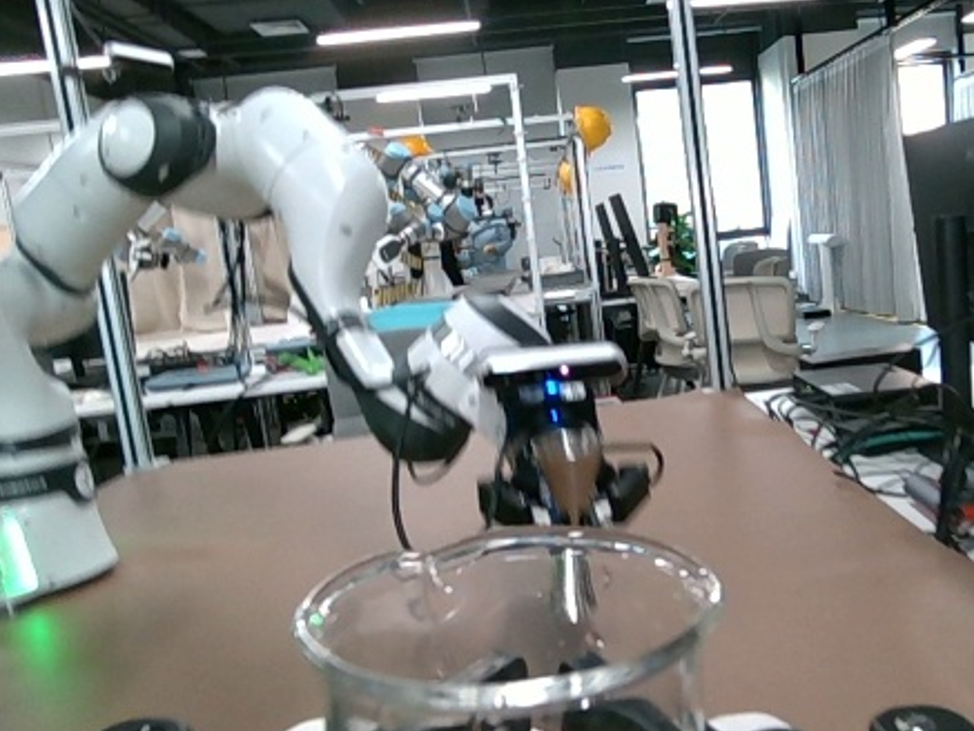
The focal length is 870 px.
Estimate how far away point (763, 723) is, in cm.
12.4
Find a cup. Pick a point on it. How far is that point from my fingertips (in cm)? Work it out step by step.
Where the fingertips would meet: pixel (550, 665), depth ≈ 16.4 cm
Cup: pixel (515, 727), depth ≈ 9.5 cm
Forward = object depth - fingertip depth = 9.5 - 16.4 = -6.9 cm
Right of the fingertips ≈ 0.1 cm
Down from the fingertips ≈ -1.8 cm
Straight-line distance = √(forward² + right² + down²) = √((-6.9)² + 0.1² + (-1.8)²) = 7.1 cm
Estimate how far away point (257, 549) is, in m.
1.105
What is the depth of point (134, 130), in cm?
87.9
